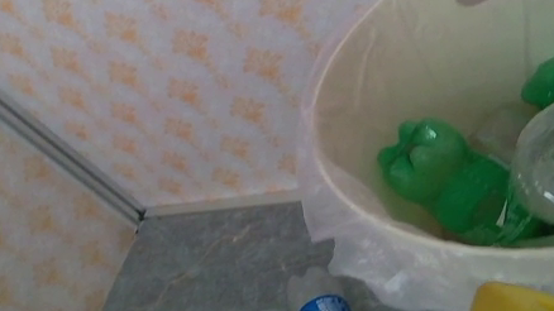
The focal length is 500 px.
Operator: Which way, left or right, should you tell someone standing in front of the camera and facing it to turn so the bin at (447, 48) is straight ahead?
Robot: left
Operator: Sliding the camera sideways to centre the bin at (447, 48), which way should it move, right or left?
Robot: right
